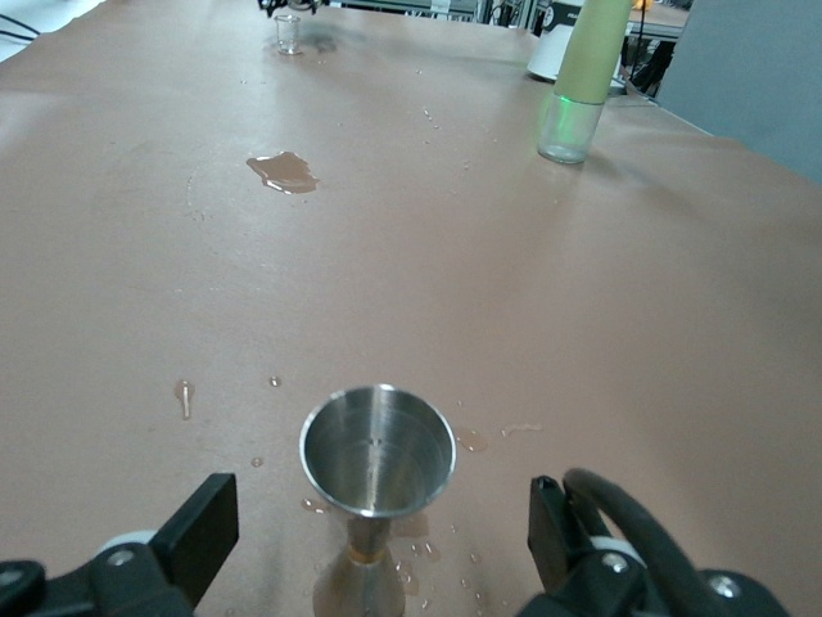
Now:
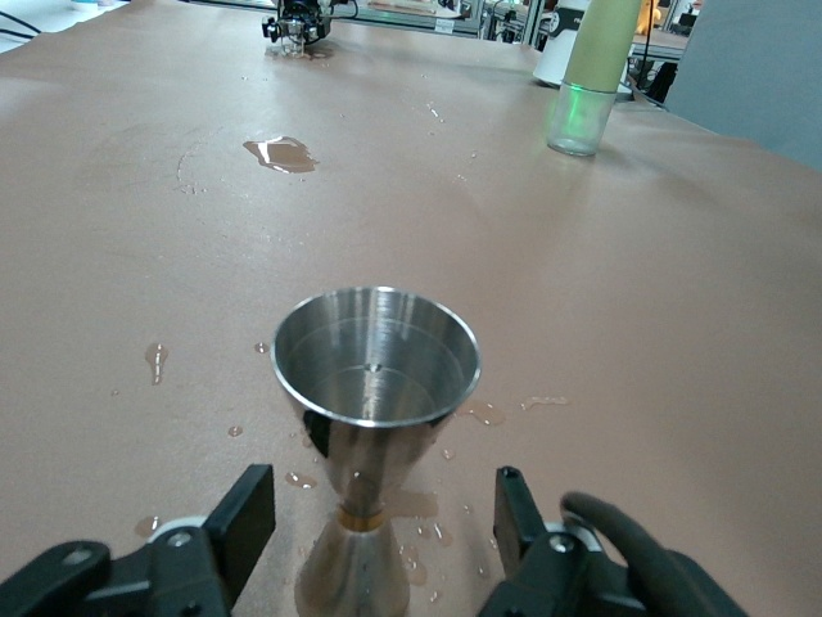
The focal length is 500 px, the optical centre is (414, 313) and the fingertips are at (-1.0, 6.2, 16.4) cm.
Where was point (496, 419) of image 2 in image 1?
[479, 446]
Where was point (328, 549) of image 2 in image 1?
[340, 573]
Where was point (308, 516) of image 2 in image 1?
[322, 537]
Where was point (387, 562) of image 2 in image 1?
[387, 581]
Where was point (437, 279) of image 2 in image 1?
[430, 307]
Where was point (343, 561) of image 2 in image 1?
[352, 582]
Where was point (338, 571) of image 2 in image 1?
[349, 590]
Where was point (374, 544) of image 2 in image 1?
[376, 571]
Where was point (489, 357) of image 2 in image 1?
[476, 386]
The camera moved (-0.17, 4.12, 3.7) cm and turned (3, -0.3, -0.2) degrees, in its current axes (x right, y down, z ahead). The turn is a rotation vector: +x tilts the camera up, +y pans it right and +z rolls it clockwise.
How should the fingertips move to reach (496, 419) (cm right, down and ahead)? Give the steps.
Same point in image 1: (479, 446)
Lens distortion: small
Without the rotation = (479, 446) rotated by (-3, 0.3, 0.2) degrees = (482, 475)
Disparity in y = 475 - 419 = 56 px
Pixels from centre = 475 - 313 = 162 px
Depth = (focal length · move down - pixels from centre · move ahead) / disparity = (500 · 4.12 - 162 · 3.7) / 56 = (2060 - 599.4) / 56 = 1460.6 / 56 = 26.1 cm
Right of the camera = (x - centre x) · depth / focal length = (496 - 414) · 26.1 / 500 = 4.3 cm
Down from the camera = (y - centre y) · depth / focal length = (419 - 313) · 26.1 / 500 = 5.5 cm
Offset = (right, down, depth) - fingertips = (4.3, 5.5, 26.1) - (-1.0, 6.2, 16.4) = (5.3, -0.7, 9.7) cm
Between the fingers? no
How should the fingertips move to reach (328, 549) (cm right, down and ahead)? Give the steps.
Same point in image 1: (340, 573)
Lens distortion: small
Without the rotation = (340, 573) rotated by (-3, 0.3, 0.2) degrees = (340, 607)
Disparity in y = 607 - 549 = 58 px
Pixels from centre = 607 - 313 = 294 px
Depth = (focal length · move down - pixels from centre · move ahead) / disparity = (500 · 4.12 - 294 · 3.7) / 58 = (2060 - 1087.8) / 58 = 972.2 / 58 = 16.8 cm
Right of the camera = (x - centre x) · depth / focal length = (328 - 414) · 16.8 / 500 = -2.9 cm
Down from the camera = (y - centre y) · depth / focal length = (549 - 313) · 16.8 / 500 = 7.9 cm
Offset = (right, down, depth) - fingertips = (-2.9, 7.9, 16.8) - (-1.0, 6.2, 16.4) = (-1.9, 1.7, 0.4) cm
Between the fingers? maybe
